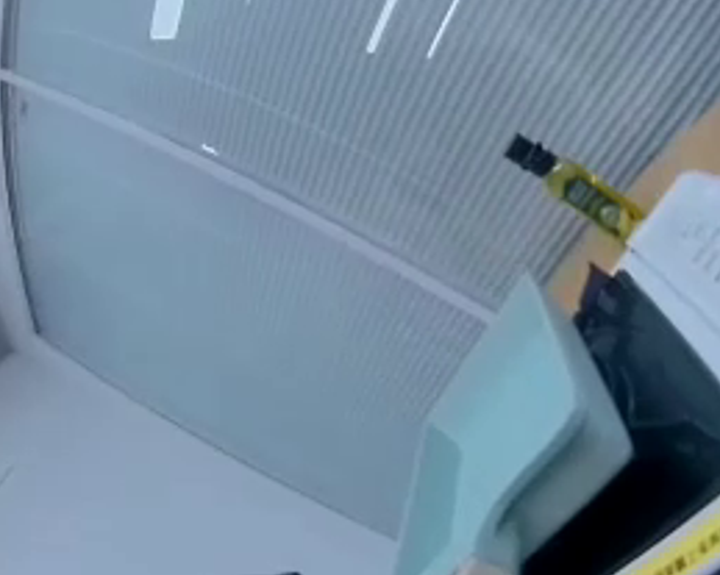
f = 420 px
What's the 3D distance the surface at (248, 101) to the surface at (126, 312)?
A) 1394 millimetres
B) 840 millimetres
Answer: B
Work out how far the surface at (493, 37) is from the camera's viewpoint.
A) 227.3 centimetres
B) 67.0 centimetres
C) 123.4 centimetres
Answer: B
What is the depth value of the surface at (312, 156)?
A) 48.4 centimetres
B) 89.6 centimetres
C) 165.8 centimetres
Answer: B
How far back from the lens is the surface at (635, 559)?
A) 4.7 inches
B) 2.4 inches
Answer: A
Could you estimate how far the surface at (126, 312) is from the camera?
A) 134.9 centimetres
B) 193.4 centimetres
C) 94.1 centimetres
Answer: A
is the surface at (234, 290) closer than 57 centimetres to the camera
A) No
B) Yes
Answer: A
